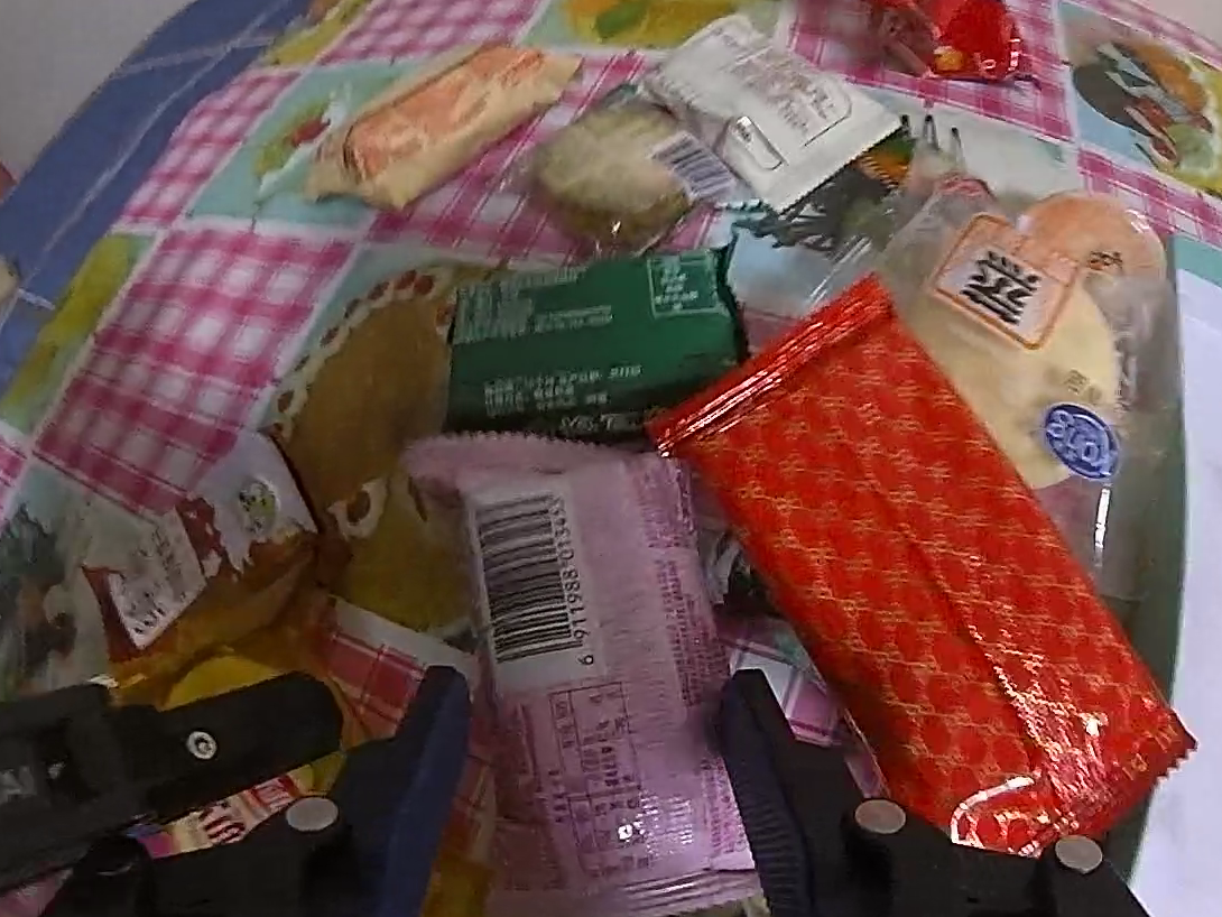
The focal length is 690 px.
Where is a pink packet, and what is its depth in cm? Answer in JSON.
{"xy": [603, 656], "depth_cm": 11.7}
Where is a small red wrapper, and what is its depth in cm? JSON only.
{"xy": [1008, 712], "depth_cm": 10.2}
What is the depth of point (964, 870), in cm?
6.7
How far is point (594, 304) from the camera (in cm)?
16.5
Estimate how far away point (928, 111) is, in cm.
20.7
